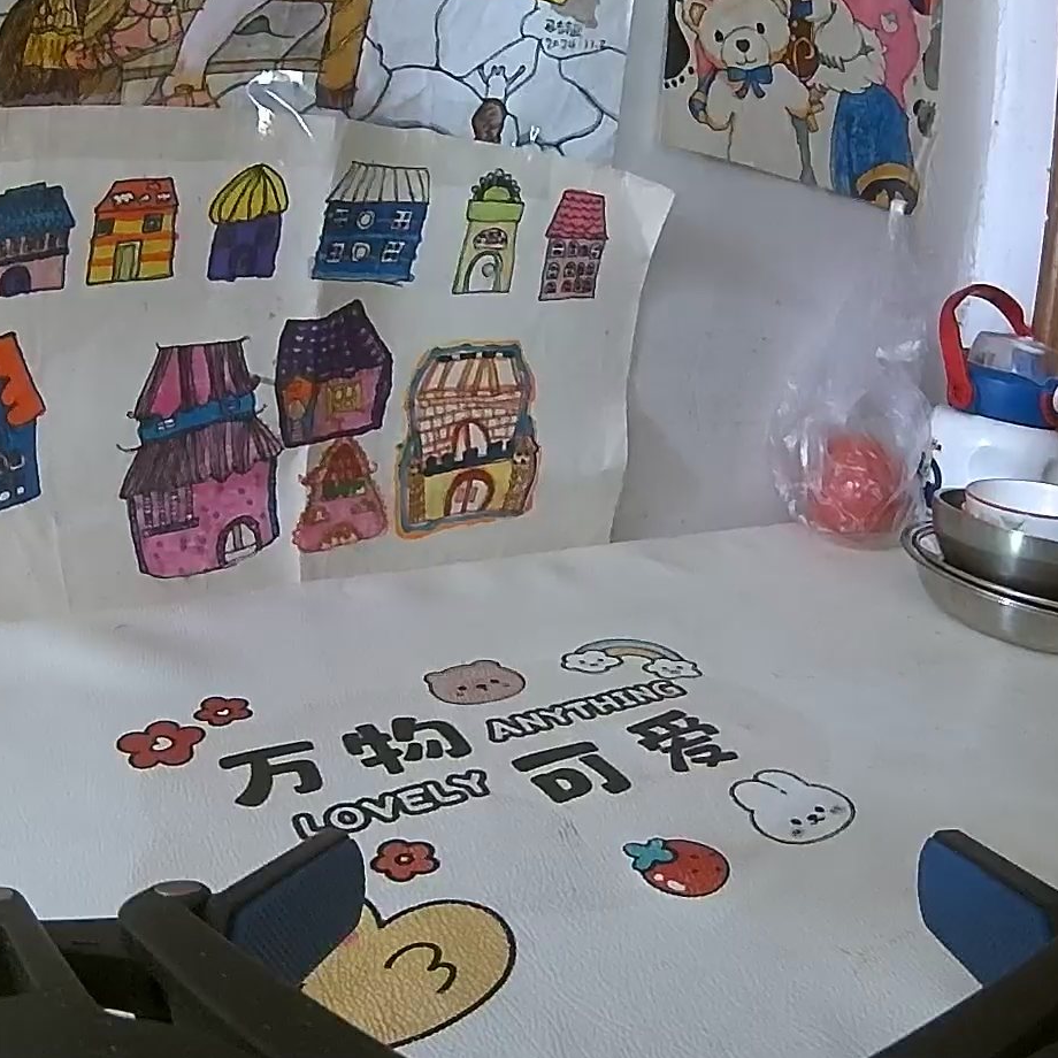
The red ball at <858, 484> width? Answer in centimeters.
Answer: 6.0 centimetres
Tell me which of the red ball at <858, 484> and the steel bowl at <1043, 568> sits nearer to the lens.
Answer: the steel bowl
Where along the depth axis is the red handle at <960, 391>, counting from the camera? Answer in centimeters.
Answer: 54.4 centimetres
